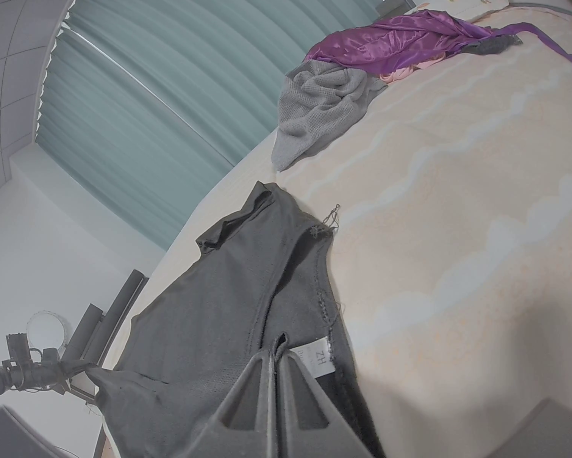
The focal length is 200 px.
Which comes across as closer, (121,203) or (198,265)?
(198,265)

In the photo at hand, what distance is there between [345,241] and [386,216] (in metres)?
0.03

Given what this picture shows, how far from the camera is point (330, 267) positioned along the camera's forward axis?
0.12 metres

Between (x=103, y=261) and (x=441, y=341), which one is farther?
(x=103, y=261)

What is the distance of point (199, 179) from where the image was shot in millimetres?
1745

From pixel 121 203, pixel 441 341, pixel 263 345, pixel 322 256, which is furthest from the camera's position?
pixel 121 203

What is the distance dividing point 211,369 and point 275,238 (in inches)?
4.93

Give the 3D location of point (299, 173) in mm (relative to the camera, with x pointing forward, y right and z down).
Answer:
(268, 18, -76)

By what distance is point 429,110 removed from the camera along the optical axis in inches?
6.08

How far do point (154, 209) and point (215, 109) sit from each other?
53.40 inches

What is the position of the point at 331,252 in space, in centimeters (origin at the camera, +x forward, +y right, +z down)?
(13.1, 3.1, 1.5)

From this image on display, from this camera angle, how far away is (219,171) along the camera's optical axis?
167.6 cm

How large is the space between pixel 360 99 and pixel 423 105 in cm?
13.8

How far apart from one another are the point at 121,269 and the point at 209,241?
2.42m

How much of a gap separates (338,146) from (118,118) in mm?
2165

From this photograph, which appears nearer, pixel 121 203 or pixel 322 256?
pixel 322 256

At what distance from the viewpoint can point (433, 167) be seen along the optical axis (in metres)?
0.11

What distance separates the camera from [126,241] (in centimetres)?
198.3

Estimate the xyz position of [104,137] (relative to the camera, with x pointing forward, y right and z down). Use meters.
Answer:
(1.422, -1.802, -0.990)

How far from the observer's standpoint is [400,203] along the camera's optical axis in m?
0.11

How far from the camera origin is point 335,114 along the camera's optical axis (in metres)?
0.25

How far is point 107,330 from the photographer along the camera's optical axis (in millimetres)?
1378

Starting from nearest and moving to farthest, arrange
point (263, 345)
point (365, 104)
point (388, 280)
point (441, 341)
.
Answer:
point (441, 341)
point (388, 280)
point (263, 345)
point (365, 104)
